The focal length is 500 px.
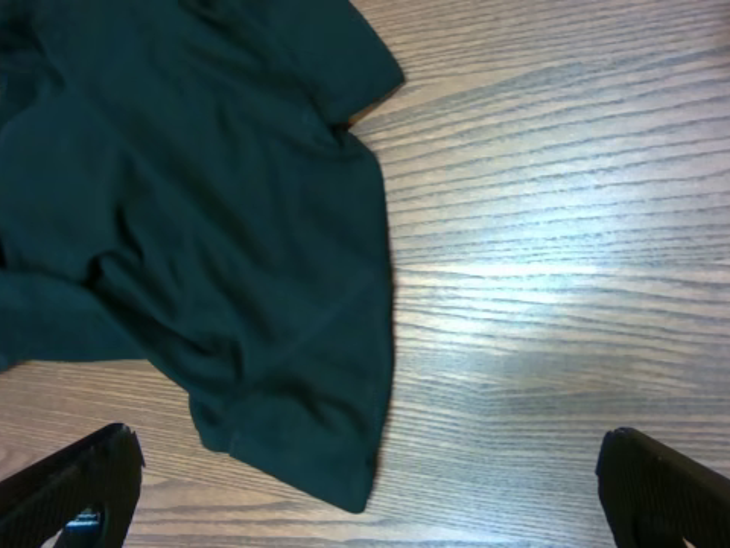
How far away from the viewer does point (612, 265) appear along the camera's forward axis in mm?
278

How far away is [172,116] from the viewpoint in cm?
37.6

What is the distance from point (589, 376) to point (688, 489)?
22.8cm

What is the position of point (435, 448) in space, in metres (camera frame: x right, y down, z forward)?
(0.045, 0.109, 0.310)

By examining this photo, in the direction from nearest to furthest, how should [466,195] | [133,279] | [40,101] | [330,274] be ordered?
[466,195] < [330,274] < [133,279] < [40,101]

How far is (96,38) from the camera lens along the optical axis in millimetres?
398

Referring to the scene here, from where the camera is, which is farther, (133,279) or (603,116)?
(133,279)

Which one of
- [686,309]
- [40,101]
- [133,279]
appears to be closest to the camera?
[686,309]

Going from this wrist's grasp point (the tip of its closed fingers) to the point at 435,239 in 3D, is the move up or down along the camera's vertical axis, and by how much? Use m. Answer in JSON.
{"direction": "up", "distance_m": 0.056}

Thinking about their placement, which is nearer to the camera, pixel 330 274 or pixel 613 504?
pixel 613 504

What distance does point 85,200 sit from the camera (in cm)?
40.2

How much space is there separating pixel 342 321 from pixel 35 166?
30.6 cm

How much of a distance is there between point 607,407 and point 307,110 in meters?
0.264

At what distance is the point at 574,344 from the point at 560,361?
0.012 m

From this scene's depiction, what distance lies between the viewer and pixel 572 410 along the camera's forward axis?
11.12 inches

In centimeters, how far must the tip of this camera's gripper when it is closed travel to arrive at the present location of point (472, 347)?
22.0

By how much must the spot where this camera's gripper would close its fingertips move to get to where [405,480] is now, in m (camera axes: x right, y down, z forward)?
(0.026, 0.098, 0.221)

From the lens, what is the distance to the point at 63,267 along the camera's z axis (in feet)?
1.329

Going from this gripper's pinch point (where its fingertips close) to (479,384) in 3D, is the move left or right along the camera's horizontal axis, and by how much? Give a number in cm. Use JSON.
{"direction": "right", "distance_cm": 7.0}

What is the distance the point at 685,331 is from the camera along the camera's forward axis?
10.39 inches

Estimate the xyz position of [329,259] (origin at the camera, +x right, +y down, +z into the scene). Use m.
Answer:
(-0.024, -0.010, 0.333)

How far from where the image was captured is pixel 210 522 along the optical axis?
0.367 meters

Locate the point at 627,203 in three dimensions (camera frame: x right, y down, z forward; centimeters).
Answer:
(14.9, -4.0, 27.7)

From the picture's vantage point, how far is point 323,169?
0.337 meters

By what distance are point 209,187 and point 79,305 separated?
0.459 feet

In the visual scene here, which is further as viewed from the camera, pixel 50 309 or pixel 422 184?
pixel 50 309

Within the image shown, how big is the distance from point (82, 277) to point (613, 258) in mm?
387
